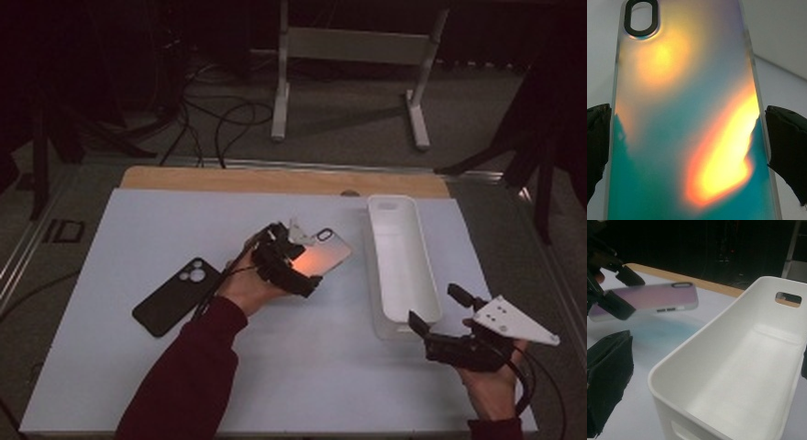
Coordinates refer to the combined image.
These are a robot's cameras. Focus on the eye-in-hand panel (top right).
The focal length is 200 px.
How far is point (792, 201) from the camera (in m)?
0.154
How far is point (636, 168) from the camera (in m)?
0.079
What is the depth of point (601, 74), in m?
0.214
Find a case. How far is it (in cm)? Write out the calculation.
Location: (685, 114)
Edges: (613, 110), (763, 110)
Size in pixels = 763 - 613 = 150 px
Physical size ≈ 6.5 cm
Depth = focal length · physical size / size in pixels = 200 · 6.5 / 150 = 8.7 cm
